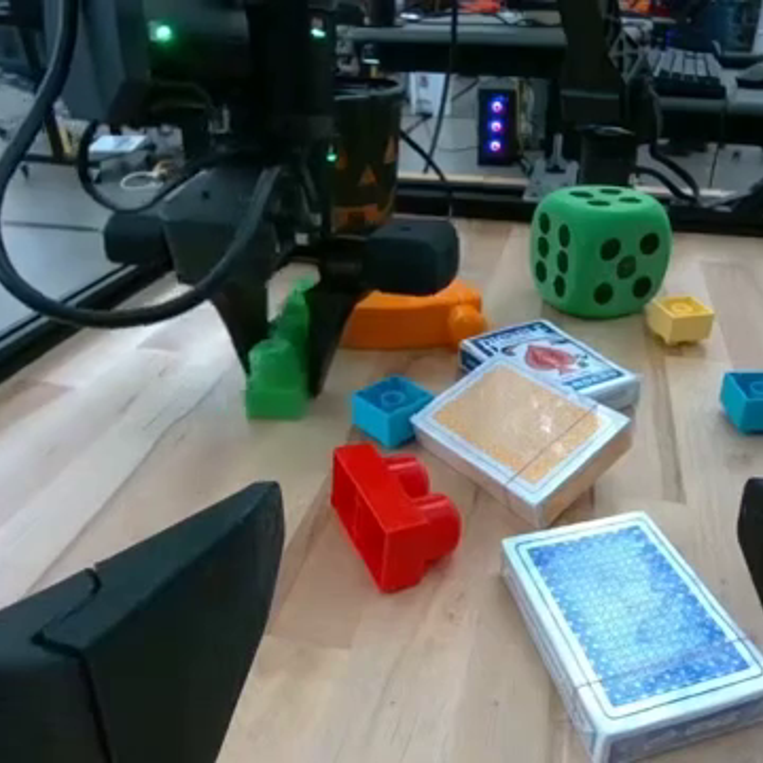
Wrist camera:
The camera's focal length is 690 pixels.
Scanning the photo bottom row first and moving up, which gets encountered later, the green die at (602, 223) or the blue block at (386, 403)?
the green die

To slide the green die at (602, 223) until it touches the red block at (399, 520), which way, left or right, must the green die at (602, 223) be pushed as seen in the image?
left

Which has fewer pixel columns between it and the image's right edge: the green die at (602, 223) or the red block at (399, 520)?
the green die

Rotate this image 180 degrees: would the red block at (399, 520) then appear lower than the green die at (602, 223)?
no

